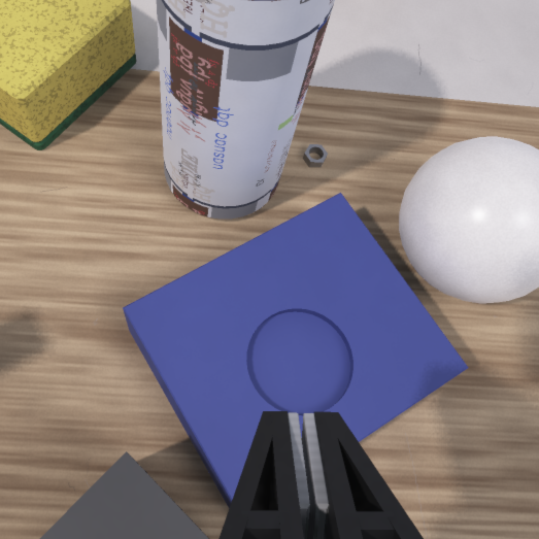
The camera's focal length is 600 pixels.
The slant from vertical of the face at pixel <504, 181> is 78 degrees.
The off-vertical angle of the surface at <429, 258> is 7 degrees.
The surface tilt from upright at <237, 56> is 0 degrees.
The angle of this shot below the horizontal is 67 degrees.
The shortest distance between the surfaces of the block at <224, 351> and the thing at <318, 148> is 30 mm.
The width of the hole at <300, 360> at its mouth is 39 mm.
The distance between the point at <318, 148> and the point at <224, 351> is 117 mm.
